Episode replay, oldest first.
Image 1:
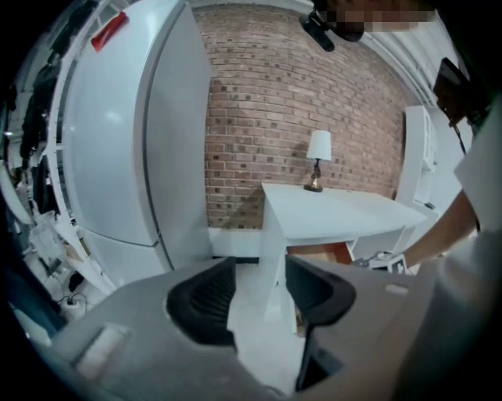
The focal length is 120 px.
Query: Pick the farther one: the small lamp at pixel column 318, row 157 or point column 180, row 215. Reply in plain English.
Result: When the small lamp at pixel column 318, row 157 and point column 180, row 215 are compared by camera distance, the farther is the small lamp at pixel column 318, row 157.
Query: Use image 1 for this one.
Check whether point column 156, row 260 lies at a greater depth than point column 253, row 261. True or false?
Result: false
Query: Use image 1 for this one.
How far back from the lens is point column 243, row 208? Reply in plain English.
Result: Relative to the camera, point column 243, row 208 sits at a depth of 85.6 centimeters.
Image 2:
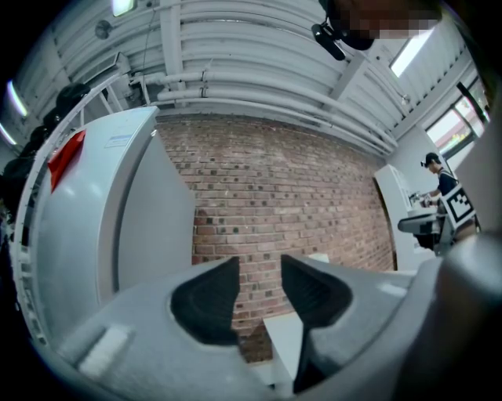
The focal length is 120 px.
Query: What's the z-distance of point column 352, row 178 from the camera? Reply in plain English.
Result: From where the picture was taken, point column 352, row 178 is about 115.9 centimeters away.
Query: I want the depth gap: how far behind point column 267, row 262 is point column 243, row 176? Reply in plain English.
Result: The depth offset of point column 243, row 176 relative to point column 267, row 262 is 19.0 centimeters.
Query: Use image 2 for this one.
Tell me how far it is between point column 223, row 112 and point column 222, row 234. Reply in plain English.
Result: Taking depth into account, point column 223, row 112 and point column 222, row 234 are 125.4 centimeters apart.
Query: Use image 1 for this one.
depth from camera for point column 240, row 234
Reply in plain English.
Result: From the lens, point column 240, row 234 is about 90.1 centimeters away.
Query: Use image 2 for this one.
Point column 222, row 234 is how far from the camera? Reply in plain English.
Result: Point column 222, row 234 has a depth from the camera of 67.5 centimeters.
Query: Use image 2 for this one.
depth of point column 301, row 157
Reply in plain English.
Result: From the look of it, point column 301, row 157 is 107.2 centimeters from the camera.
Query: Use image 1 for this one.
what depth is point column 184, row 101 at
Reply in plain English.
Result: The distance between the lens and point column 184, row 101 is 33.0 centimeters.
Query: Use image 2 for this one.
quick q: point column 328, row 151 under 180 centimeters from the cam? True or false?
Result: true
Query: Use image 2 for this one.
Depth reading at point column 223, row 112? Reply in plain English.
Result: From the look of it, point column 223, row 112 is 112.0 centimeters from the camera.
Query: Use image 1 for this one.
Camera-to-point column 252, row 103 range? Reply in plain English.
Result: Point column 252, row 103 lies at roughly 64.4 centimeters from the camera.
